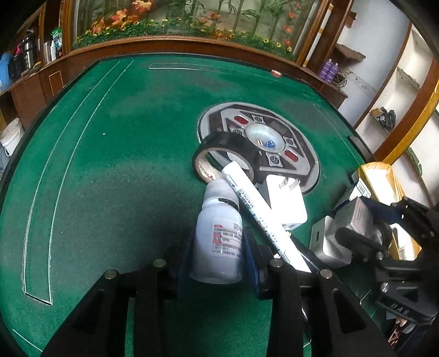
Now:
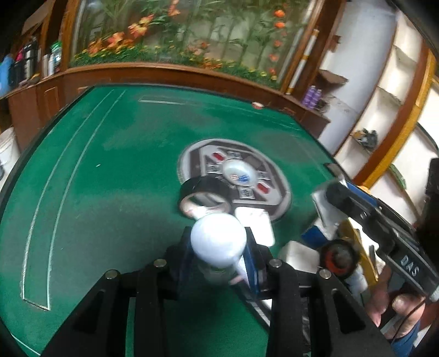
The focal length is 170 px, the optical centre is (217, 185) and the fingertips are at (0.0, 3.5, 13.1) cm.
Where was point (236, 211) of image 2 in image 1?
[266, 179]
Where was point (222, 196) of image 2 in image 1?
[247, 160]
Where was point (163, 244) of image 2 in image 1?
[177, 216]
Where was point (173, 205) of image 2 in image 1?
[190, 170]
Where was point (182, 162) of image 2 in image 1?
[200, 125]
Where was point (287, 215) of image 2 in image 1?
[317, 187]
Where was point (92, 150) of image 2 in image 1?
[97, 119]
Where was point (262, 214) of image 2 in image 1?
[293, 185]
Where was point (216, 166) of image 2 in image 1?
[239, 130]
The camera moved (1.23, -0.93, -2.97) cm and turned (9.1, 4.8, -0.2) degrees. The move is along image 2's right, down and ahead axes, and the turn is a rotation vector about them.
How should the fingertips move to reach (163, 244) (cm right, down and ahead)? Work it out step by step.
Same point in image 1: (177, 216)
Lens distortion: small
With the camera's turn undone = (177, 216) rotated by (-9.1, -4.8, 0.2) degrees = (159, 246)
Parallax in x = 159 - 163 = -4 px, too small to triangulate
Depth ~ 15.9 cm
Right of the camera ~ -5.5 cm
Down from the camera ~ 6.0 cm
From the fingertips = (right, down, depth) - fingertips = (-5.5, 6.0, 15.9) - (0.0, 3.5, 13.1) = (-5.5, 2.5, 2.8) cm
Would closing now pinch that exact spot? no
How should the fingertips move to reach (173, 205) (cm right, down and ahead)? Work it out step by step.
Same point in image 1: (190, 170)
Lens distortion: small
With the camera's turn undone = (190, 170) rotated by (-9.1, -4.8, 0.2) degrees = (175, 197)
Parallax in y = 197 - 205 = -8 px, too small to triangulate
Depth ~ 19.5 cm
Right of the camera ~ -5.2 cm
Down from the camera ~ 2.3 cm
From the fingertips = (right, down, depth) - fingertips = (-5.2, 2.3, 19.5) - (0.0, 3.5, 13.1) = (-5.2, -1.2, 6.4) cm
Would closing now pinch that exact spot? no
